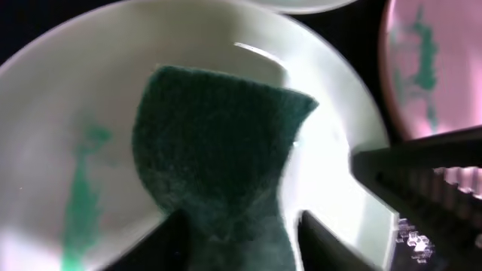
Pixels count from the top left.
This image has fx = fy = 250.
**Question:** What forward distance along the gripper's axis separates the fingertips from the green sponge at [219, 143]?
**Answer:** 0.5 centimeters

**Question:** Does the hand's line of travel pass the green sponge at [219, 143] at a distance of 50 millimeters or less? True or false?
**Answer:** True

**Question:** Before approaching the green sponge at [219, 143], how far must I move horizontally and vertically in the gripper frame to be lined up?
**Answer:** Left: 0.7 centimeters, up: 3.2 centimeters

